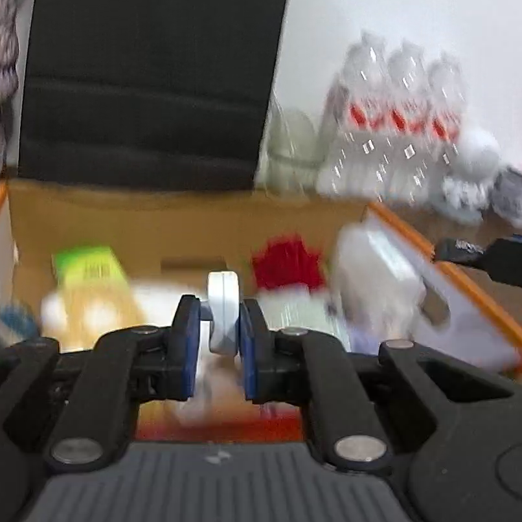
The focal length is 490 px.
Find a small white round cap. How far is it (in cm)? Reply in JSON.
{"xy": [223, 307], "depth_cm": 14.5}
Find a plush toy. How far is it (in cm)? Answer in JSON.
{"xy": [94, 307], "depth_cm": 25.1}
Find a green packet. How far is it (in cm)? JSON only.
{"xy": [87, 269], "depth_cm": 34.8}
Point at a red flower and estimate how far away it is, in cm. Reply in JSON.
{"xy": [282, 265], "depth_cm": 36.1}
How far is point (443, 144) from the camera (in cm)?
61.0
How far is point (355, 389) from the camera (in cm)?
7.6
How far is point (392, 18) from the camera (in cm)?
58.9
